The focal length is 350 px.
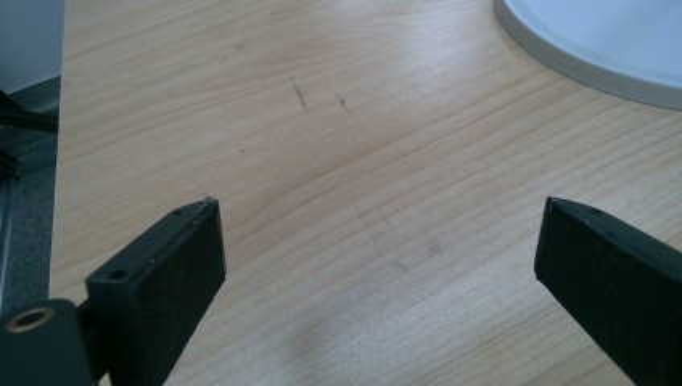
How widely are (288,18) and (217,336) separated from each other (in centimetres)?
22.3

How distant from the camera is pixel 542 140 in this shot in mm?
176

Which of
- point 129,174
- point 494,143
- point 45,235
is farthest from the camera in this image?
point 45,235

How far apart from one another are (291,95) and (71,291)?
156 millimetres

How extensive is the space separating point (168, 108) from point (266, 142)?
0.260 feet

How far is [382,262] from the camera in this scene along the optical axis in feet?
0.509

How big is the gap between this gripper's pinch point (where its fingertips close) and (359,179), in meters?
0.067

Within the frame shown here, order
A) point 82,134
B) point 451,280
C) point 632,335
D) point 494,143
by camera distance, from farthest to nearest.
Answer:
point 82,134, point 494,143, point 451,280, point 632,335

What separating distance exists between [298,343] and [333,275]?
0.031 m

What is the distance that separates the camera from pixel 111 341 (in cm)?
6.5

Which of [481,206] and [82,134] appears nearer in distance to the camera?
[481,206]

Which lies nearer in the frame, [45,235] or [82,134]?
[82,134]

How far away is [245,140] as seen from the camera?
0.203 metres

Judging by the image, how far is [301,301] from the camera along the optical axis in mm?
151

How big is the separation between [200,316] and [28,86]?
1630mm

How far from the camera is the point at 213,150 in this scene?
20.3 centimetres

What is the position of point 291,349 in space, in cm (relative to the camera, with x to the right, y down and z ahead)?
(-2.0, 6.4, 14.2)

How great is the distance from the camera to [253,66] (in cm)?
23.6

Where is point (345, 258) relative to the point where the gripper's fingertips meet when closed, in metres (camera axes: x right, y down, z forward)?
(-0.008, 0.022, 0.045)

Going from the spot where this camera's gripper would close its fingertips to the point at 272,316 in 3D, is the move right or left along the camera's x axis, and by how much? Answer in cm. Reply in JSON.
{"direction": "left", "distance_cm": 3.9}

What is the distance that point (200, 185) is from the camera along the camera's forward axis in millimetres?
191

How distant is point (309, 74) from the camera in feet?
0.735

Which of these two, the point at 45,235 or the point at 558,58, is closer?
the point at 558,58

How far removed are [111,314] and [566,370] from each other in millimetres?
144

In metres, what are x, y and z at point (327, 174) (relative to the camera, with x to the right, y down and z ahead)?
(-0.007, -0.010, 0.183)

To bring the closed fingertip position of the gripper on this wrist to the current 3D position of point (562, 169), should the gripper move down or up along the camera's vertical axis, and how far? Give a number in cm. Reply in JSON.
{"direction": "up", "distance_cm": 1.9}

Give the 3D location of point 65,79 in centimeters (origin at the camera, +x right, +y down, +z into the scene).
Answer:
(-20.7, -8.5, 25.9)
